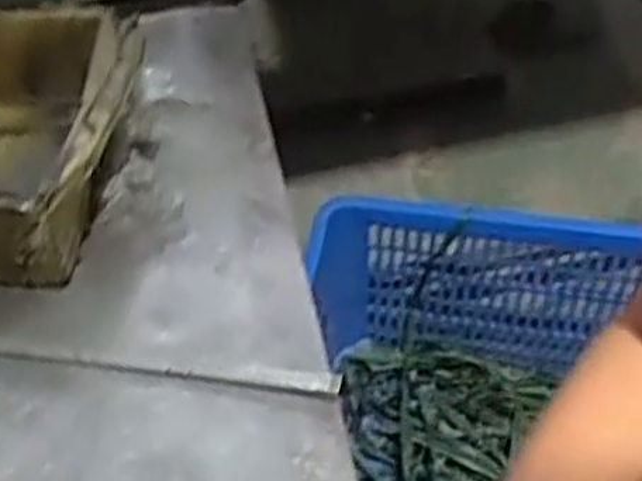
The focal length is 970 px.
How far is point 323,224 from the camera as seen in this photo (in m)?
1.155

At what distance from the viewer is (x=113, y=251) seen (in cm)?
58.0

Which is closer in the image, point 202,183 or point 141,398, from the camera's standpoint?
point 141,398

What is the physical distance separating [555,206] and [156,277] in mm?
1167

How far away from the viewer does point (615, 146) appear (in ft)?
5.135

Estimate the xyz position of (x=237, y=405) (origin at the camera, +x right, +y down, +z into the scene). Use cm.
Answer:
(-4.4, 8.8, 50.9)

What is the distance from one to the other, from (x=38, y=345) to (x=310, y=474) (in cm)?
16.8

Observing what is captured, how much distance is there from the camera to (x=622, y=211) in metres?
1.625

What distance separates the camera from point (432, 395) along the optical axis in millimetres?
1252

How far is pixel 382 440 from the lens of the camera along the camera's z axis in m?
1.225

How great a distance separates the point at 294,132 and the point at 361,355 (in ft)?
1.746

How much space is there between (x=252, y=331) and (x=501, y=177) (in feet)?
3.638

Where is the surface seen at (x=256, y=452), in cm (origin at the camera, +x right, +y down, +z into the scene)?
(-3.3, 11.0, 49.6)

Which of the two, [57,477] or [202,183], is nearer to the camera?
[57,477]

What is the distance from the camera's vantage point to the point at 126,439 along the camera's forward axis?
49.4 centimetres

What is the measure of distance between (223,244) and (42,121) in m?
0.165

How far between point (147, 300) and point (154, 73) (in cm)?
17.0

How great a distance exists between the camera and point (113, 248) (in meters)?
0.580

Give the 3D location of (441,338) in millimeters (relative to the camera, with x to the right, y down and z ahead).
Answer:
(158, 131, 1306)

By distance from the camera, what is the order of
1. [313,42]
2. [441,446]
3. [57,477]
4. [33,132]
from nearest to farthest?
[57,477], [33,132], [441,446], [313,42]

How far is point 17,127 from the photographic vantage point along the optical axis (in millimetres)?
637

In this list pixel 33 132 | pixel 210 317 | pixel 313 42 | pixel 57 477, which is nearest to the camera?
pixel 57 477

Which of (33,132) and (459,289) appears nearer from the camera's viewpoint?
(33,132)
